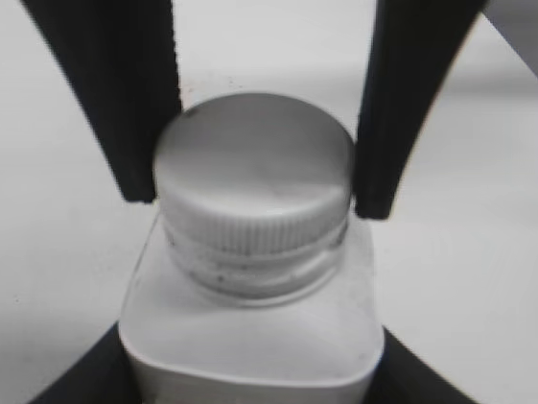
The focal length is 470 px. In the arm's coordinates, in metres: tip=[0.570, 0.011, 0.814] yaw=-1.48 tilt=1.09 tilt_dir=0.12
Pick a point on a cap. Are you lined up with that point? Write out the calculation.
Cap: pixel (255, 183)
Spot straight below the gripper: (246, 354)
Offset right in the image ≈ 0.004 m
Offset up in the image ≈ 0.001 m
Image right, in the arm's axes = (cos(yaw), sin(yaw)) = (cos(-1.48), sin(-1.48)) = (0.091, -0.996)
Image up, in the arm's axes = (-sin(yaw), cos(yaw)) = (0.996, 0.091)
Move = offset right × image right + offset up × image up = 0.004 × (0.091, -0.996) + 0.001 × (0.996, 0.091) = (0.001, -0.004) m
Target = tip + move = (0.570, 0.011) + (0.001, -0.004) = (0.571, 0.007) m
Distance to move = √(0.001² + (-0.004)²) = 0.004 m
Lined up (within 0.02 m)? 0.004 < 0.02, so yes
